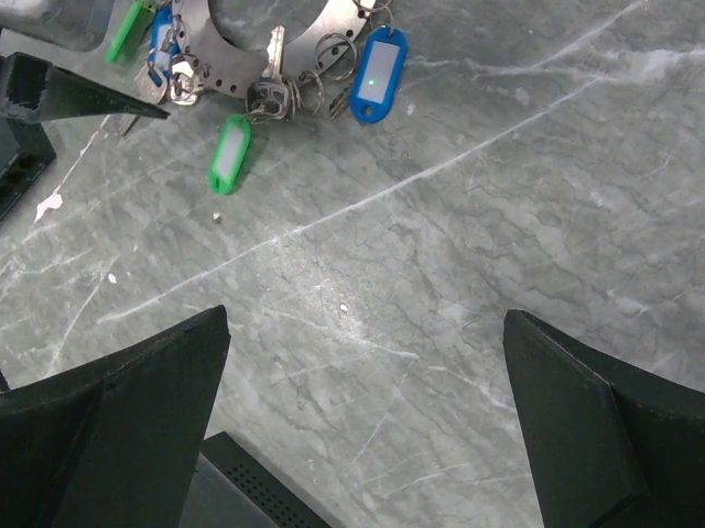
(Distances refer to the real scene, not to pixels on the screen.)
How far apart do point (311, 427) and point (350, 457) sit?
0.03 metres

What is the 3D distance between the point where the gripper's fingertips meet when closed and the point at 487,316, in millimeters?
96

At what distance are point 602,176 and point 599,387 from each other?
152mm

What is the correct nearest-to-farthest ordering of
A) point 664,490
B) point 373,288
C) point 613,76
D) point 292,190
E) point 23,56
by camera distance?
point 664,490, point 23,56, point 613,76, point 373,288, point 292,190

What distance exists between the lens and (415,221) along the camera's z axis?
23.9 cm

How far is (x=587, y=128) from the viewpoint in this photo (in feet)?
0.67

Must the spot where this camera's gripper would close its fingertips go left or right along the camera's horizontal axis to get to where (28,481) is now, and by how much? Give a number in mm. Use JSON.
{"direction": "left", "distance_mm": 49}

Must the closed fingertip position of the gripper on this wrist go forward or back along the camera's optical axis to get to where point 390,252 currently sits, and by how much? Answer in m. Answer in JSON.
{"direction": "forward", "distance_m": 0.096}

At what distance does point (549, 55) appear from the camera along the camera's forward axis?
0.21 metres

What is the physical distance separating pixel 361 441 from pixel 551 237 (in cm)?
14.1

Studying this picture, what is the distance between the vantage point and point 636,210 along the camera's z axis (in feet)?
0.65

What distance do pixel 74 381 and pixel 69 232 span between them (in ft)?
0.96

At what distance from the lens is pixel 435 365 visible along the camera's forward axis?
23.4 cm

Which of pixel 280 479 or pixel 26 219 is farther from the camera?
pixel 26 219

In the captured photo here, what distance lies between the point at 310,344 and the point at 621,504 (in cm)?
20.2

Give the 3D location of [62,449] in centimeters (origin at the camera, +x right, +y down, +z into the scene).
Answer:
(-4.5, 2.9, 7.6)

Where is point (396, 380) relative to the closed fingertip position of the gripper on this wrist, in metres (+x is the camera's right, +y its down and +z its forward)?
(0.018, 0.041, 0.094)

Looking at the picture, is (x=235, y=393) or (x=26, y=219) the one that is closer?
(x=235, y=393)

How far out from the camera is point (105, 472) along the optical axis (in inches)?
3.43

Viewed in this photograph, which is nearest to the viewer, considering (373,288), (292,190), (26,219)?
(373,288)

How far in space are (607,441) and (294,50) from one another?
0.26 meters

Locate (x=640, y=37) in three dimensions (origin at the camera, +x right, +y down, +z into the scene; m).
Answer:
(0.125, -0.098, 0.197)

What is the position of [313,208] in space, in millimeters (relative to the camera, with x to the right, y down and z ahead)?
(-21, -31, 264)

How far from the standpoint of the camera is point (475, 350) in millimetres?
226

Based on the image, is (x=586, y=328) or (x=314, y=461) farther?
(x=314, y=461)

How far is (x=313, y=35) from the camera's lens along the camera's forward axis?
0.869ft

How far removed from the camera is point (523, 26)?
0.715ft
